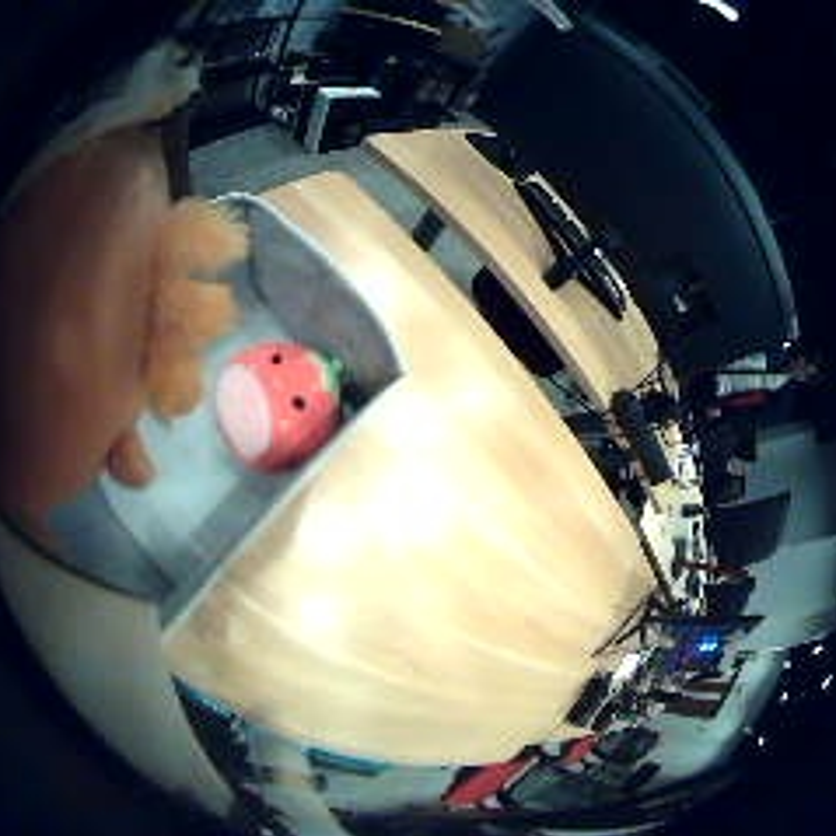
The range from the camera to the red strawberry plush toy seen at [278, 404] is twenty centimetres.
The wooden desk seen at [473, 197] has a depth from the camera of forty-seven centimetres.
